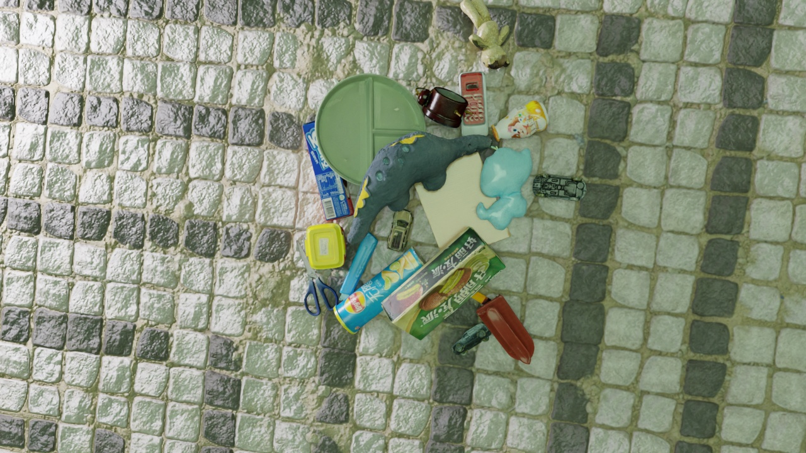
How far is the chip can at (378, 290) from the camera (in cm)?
119.2
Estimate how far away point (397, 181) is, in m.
1.086
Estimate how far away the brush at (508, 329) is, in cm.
116.2
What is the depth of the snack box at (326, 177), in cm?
120.0
